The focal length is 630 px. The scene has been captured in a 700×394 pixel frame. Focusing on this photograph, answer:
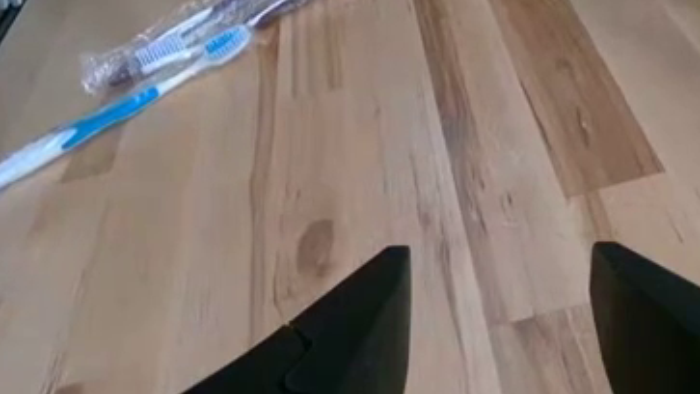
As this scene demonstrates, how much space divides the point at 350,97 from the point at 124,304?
147 millimetres

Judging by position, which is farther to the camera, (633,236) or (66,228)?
(66,228)

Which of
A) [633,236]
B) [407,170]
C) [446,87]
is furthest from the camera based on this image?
[446,87]

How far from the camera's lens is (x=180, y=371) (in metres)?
0.261

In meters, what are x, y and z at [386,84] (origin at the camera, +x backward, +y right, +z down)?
(-0.338, 0.021, -0.061)

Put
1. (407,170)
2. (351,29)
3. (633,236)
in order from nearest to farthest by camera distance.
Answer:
1. (633,236)
2. (407,170)
3. (351,29)

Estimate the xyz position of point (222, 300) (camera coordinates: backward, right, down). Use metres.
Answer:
(-0.278, -0.052, 0.043)

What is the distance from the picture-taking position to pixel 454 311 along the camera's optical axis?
23.7cm

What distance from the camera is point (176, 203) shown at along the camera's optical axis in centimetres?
32.7

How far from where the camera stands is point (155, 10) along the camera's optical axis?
473 mm

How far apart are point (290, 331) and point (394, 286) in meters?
0.018

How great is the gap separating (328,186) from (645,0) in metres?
0.198

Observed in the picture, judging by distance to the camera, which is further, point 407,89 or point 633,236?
point 407,89

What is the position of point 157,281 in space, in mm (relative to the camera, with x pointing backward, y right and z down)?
(-297, -84, 37)

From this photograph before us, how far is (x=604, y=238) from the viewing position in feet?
0.768

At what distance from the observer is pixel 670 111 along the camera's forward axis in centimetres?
26.2

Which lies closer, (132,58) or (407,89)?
(407,89)

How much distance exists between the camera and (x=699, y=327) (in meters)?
0.068

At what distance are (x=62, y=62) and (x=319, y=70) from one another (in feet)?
0.670

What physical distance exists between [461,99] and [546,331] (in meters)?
0.135

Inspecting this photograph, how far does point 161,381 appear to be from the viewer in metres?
0.262

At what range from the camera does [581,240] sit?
237 millimetres

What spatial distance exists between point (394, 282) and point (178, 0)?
434mm
